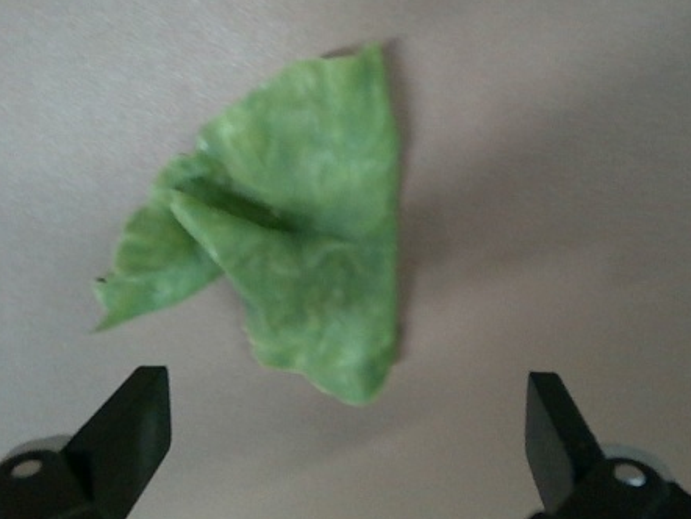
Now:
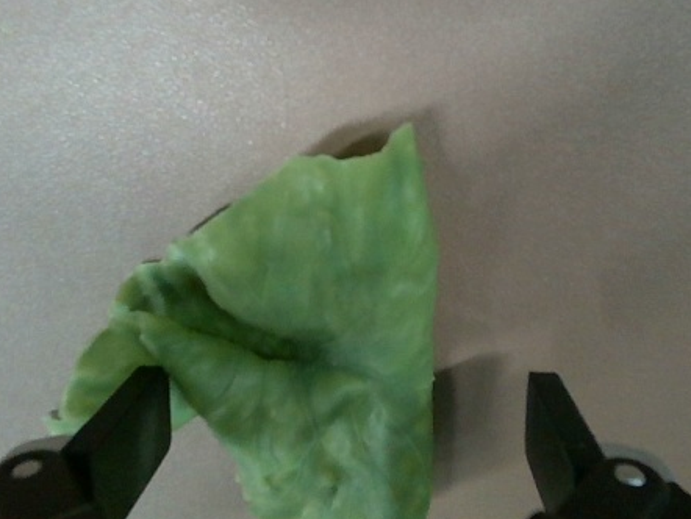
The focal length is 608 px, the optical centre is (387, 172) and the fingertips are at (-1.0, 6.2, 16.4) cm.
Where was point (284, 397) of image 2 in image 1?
[282, 254]
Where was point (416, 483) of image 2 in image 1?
[383, 329]
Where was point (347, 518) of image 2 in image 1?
[330, 358]
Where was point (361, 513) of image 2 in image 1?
[341, 353]
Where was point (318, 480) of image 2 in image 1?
[307, 324]
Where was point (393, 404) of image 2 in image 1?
[364, 261]
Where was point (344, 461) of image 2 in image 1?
[327, 308]
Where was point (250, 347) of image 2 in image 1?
[256, 219]
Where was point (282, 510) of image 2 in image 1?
[279, 354]
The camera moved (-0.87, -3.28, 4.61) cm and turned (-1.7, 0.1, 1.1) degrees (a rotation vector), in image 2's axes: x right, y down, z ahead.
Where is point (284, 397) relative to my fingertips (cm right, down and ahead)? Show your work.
In image 1: (282, 254)
Lens distortion: small
With the camera's turn undone = (282, 254) rotated by (1.7, -0.1, -1.1) degrees = (283, 238)
Shift in y = 238 − 397 = -159 px
Pixels from centre = 238 − 172 = 66 px
Depth = (focal length × move down − pixels from centre × move ahead) / shift = (608 × (-3.28) − 66 × 4.61) / (-159) = (-1994.24 − 304.26) / (-159) = -2298.5 / (-159) = 14.5 cm
Right of the camera = (x − centre x) × depth / focal length = (284 − 387) × 14.5 / 608 = -2.5 cm
Down from the camera = (y − centre y) × depth / focal length = (397 − 172) × 14.5 / 608 = 5.4 cm
From the fingertips = (right, down, depth) − fingertips = (-2.5, 5.4, 14.5) − (-1.0, 6.2, 16.4) = (-1.5, -0.8, -1.9) cm
Between the fingers? maybe
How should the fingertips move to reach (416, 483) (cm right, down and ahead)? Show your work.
In image 1: (383, 329)
Lens distortion: small
With the camera's turn undone = (383, 329) rotated by (1.7, -0.1, -1.1) degrees = (385, 310)
Shift in y = 310 − 483 = -173 px
Pixels from centre = 310 − 172 = 138 px
Depth = (focal length × move down − pixels from centre × move ahead) / shift = (608 × (-3.28) − 138 × 4.61) / (-173) = (-1994.24 − 636.18) / (-173) = -2630.42 / (-173) = 15.2 cm
Right of the camera = (x − centre x) × depth / focal length = (416 − 387) × 15.2 / 608 = 0.7 cm
Down from the camera = (y − centre y) × depth / focal length = (483 − 172) × 15.2 / 608 = 7.8 cm
From the fingertips = (right, down, depth) − fingertips = (0.7, 7.8, 15.2) − (-1.0, 6.2, 16.4) = (1.7, 1.6, -1.2) cm
Between the fingers? maybe
